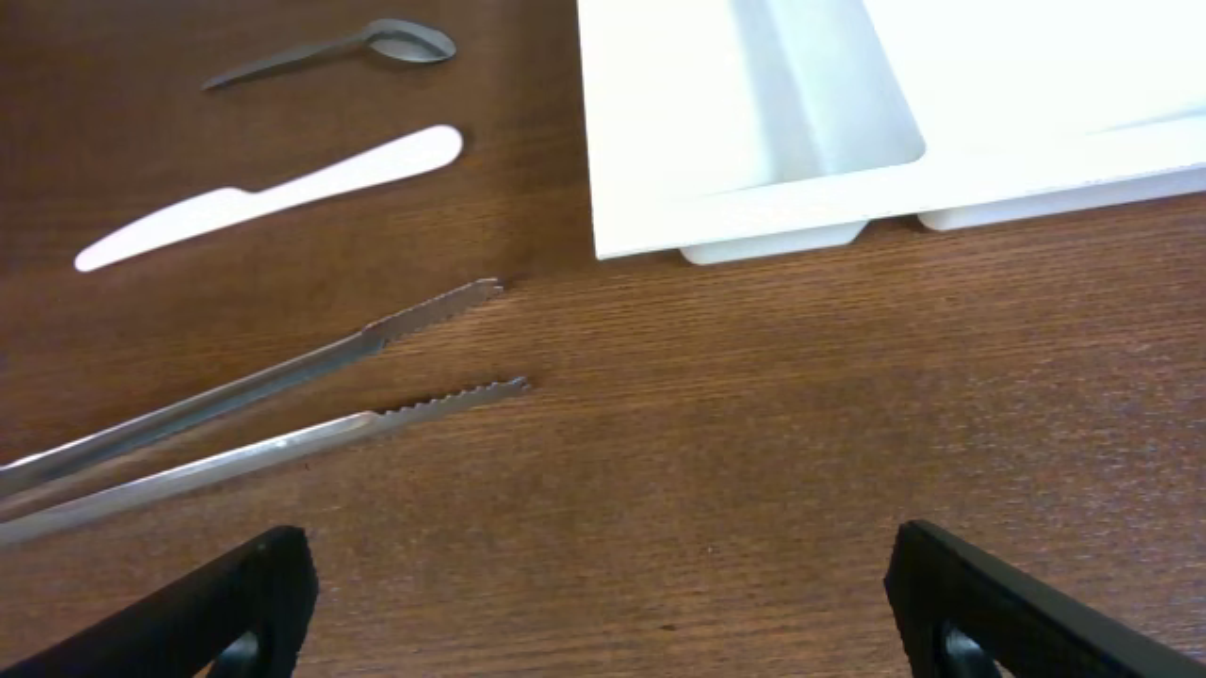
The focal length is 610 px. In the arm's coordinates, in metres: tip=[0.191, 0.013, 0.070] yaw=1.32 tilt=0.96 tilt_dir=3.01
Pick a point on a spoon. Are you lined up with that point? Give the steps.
Spoon: pixel (400, 38)
Spot straight below the gripper: (650, 603)
Error right in the image ≈ -0.112 m
Error up in the image ≈ 0.247 m
Image right, in the arm's axes = (cos(yaw), sin(yaw)) = (cos(1.32), sin(1.32)) = (0.248, 0.969)
Image up, in the arm's axes = (-sin(yaw), cos(yaw)) = (-0.969, 0.248)
Move = error right × image right + error up × image up = -0.112 × (0.248, 0.969) + 0.247 × (-0.969, 0.248) = (-0.267, -0.047) m
Target = tip + move = (0.191, 0.013) + (-0.267, -0.047) = (-0.076, -0.034) m
Distance to move = √((-0.267)² + (-0.047)²) = 0.271 m
Lined up (within 0.02 m)? 0.271 ≥ 0.02, so no
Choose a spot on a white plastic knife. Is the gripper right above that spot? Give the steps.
White plastic knife: pixel (417, 153)
Spot straight below the gripper: (650, 603)
Error right in the image ≈ -0.092 m
Error up in the image ≈ 0.174 m
Image right, in the arm's axes = (cos(yaw), sin(yaw)) = (cos(1.32), sin(1.32)) = (0.248, 0.969)
Image up, in the arm's axes = (-sin(yaw), cos(yaw)) = (-0.969, 0.248)
Move = error right × image right + error up × image up = -0.092 × (0.248, 0.969) + 0.174 × (-0.969, 0.248) = (-0.191, -0.046) m
Target = tip + move = (0.191, 0.013) + (-0.191, -0.046) = (0.000, -0.033) m
Distance to move = √((-0.191)² + (-0.046)²) = 0.196 m
Lined up (within 0.02 m)? 0.196 ≥ 0.02, so no
